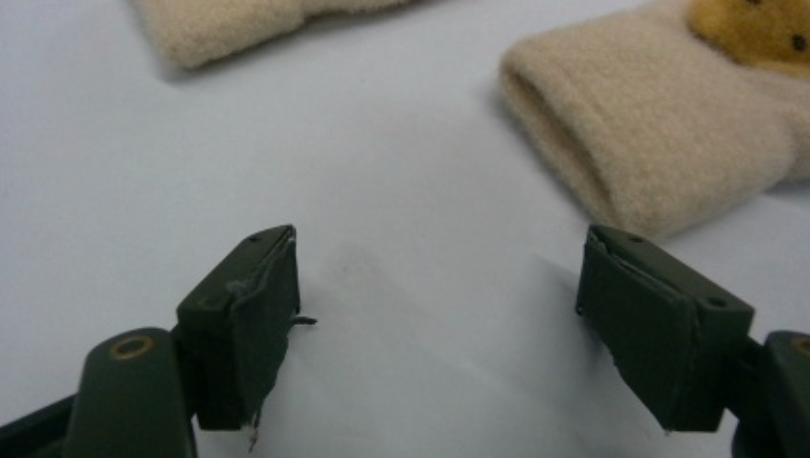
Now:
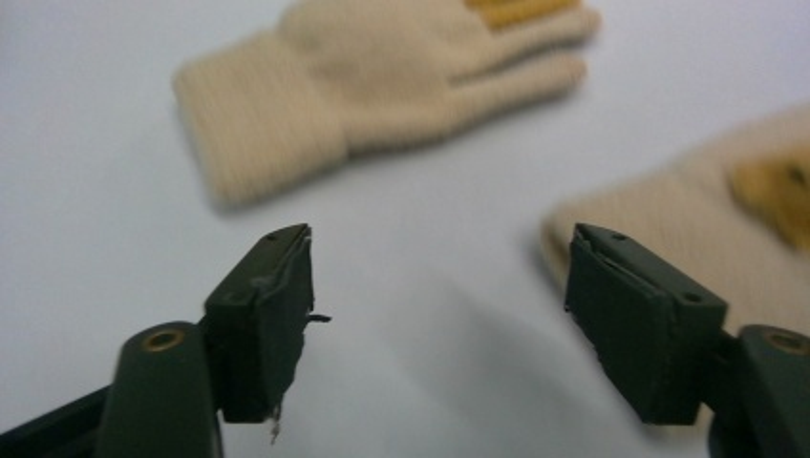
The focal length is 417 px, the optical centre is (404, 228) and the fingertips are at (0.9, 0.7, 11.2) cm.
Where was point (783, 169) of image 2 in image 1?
out of view
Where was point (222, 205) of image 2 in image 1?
[172, 69]
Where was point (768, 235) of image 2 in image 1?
[723, 54]
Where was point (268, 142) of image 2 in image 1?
[218, 1]
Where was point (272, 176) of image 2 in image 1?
[223, 35]
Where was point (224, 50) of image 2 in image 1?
out of view
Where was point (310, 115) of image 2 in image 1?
out of view
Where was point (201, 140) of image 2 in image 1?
[147, 2]
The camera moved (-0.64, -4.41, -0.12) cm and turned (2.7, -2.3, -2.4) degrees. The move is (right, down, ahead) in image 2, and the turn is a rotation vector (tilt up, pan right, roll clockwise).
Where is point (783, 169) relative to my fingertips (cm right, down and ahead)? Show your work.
Same point in image 1: out of view, so can't triangulate
Depth ≈ 12.8 cm
Right of the camera ≈ 11.8 cm
Down from the camera ≈ -1.8 cm
From the fingertips = (right, down, depth) − fingertips = (11.8, -1.8, 12.8) − (0.9, 0.7, 11.2) = (10.9, -2.5, 1.6) cm
Between the fingers? no
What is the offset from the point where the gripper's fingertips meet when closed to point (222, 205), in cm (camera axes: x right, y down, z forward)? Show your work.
Same point in image 1: (172, 69)
Lens distortion: small
Without the rotation = (172, 69) rotated by (-2.7, 2.3, 2.4) degrees = (203, 85)
Shift in y = 85 − 205 = -120 px
Pixels from centre = 85 − 228 = -143 px
Depth = (focal length × move down − pixels from centre × move ahead) ÷ shift = (417 × (-4.41) − (-143) × (-0.12)) ÷ (-120) = (-1838.97 − 17.16) ÷ (-120) = -1856.13 ÷ (-120) = 15.5 cm
Right of the camera = (x − centre x) × depth ÷ focal length = (222 − 404) × 15.5 ÷ 417 = -6.8 cm
Down from the camera = (y − centre y) × depth ÷ focal length = (205 − 228) × 15.5 ÷ 417 = -0.9 cm
From the fingertips = (right, down, depth) − fingertips = (-6.8, -0.9, 15.5) − (0.9, 0.7, 11.2) = (-7.7, -1.6, 4.3) cm
Between the fingers? no
